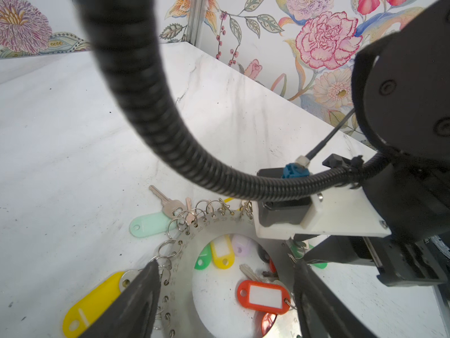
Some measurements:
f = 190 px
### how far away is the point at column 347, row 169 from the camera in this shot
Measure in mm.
I'd estimate 120 millimetres.

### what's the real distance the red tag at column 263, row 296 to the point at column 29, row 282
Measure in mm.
Looks like 191 millimetres.

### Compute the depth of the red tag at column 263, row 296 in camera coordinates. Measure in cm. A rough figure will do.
Depth: 18 centimetres.

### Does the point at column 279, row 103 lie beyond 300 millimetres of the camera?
yes

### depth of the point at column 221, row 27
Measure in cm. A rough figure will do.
The point at column 221, row 27 sits about 62 centimetres away.

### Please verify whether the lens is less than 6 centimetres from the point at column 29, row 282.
no

